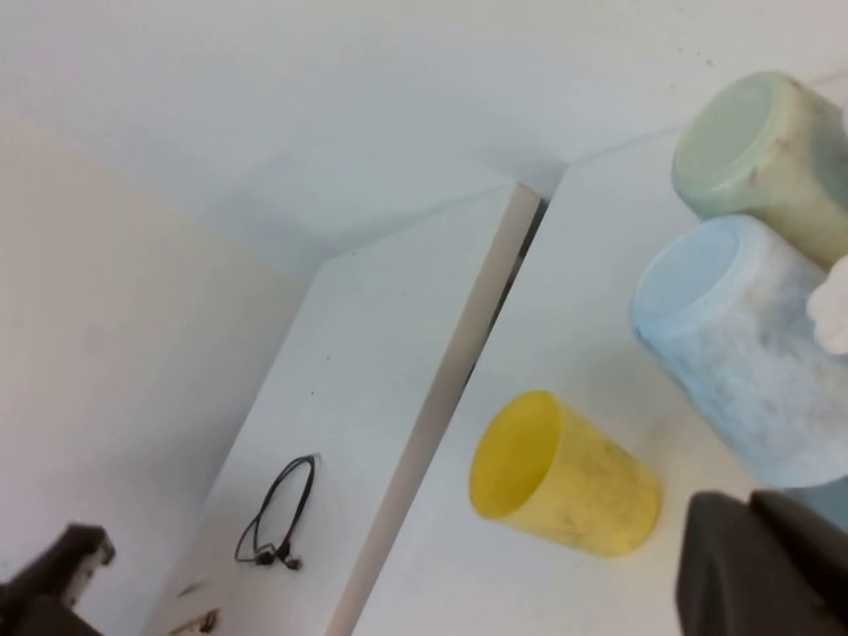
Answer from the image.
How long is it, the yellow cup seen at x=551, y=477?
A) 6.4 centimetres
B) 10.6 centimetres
B) 10.6 centimetres
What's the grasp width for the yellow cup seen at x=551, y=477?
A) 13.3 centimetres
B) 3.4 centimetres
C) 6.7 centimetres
C) 6.7 centimetres
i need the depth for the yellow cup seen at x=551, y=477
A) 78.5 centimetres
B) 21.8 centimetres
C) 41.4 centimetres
C) 41.4 centimetres
